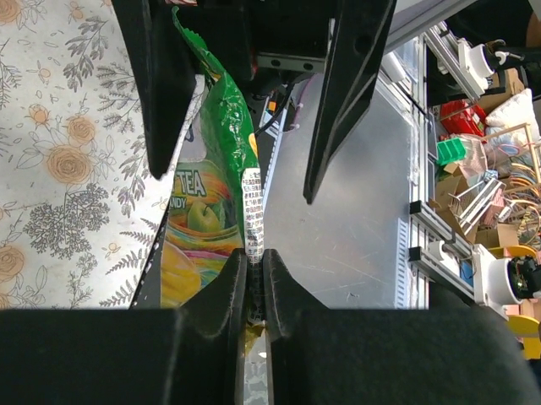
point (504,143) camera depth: 2999 mm
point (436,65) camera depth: 1262 mm
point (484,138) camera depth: 3089 mm
